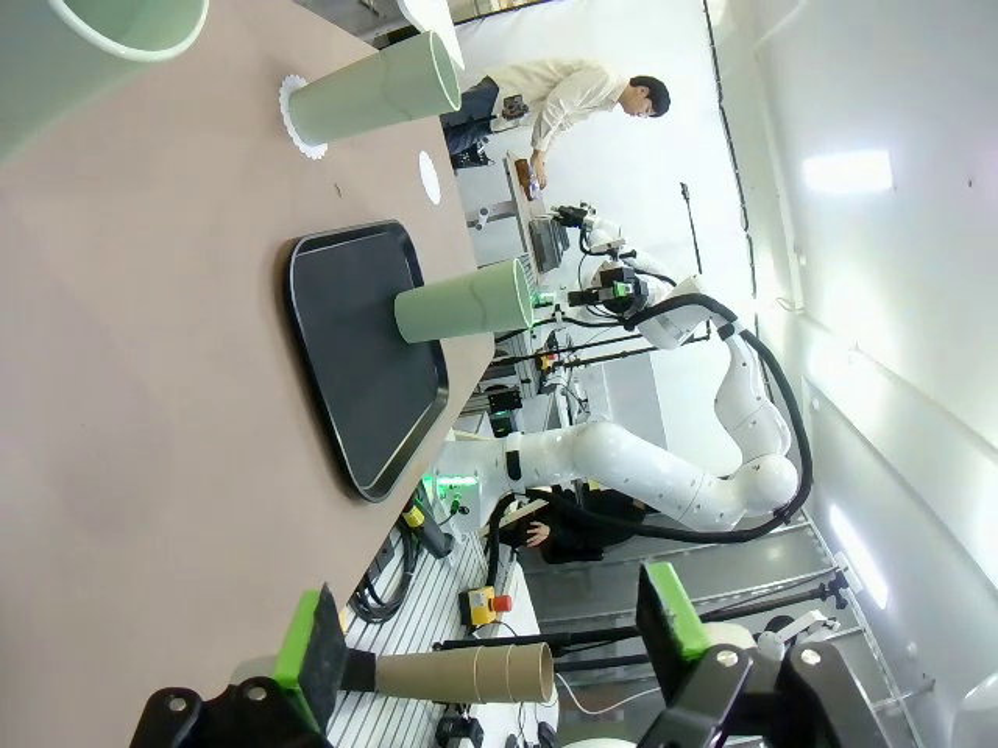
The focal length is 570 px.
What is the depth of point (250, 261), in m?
0.411
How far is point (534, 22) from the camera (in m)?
2.897
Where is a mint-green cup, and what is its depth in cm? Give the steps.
Position in the image: (487, 299)
Edges: (458, 277), (466, 334)
Apparent span = √((466 - 458)² + (334 - 277)²) = 58 px
Real span ≈ 6.9 cm
Depth = focal length · real span / apparent span = 570 · 6.9 / 58 = 67.8 cm
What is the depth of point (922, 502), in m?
2.363
